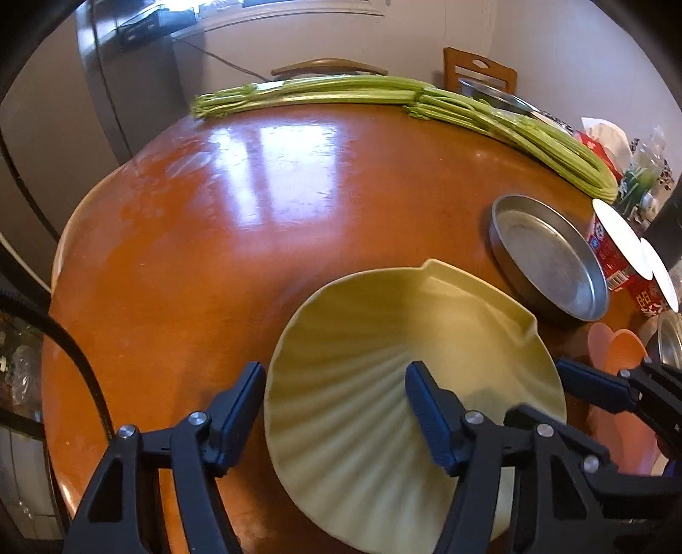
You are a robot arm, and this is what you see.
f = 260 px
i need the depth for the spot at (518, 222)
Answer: 199mm
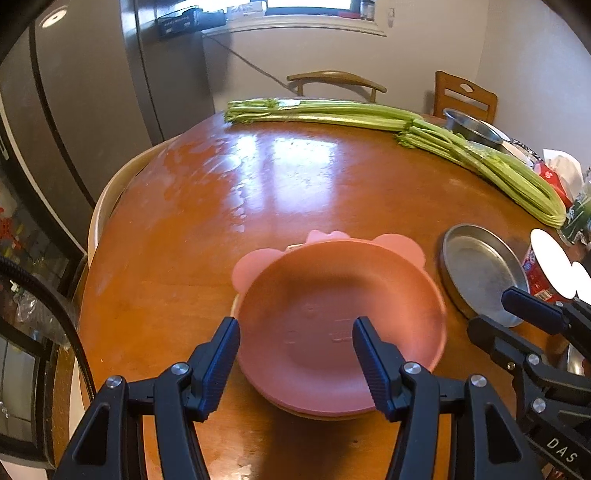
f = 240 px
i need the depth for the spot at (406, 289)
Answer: 177mm
